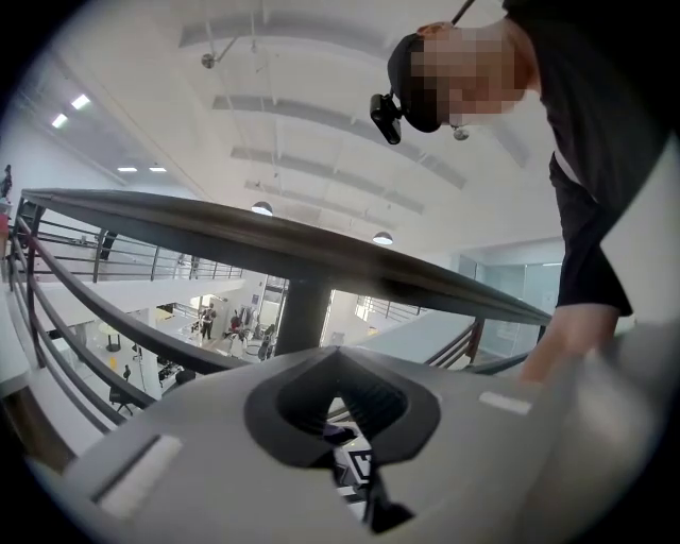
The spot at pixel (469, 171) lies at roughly 2414 mm from the camera.
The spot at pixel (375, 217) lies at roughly 5249 mm from the camera.
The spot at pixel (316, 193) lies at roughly 4630 mm from the camera.
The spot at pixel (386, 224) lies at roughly 5452 mm from the camera.
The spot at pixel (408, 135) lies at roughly 2172 mm from the camera.
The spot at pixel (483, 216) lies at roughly 2343 mm from the camera.
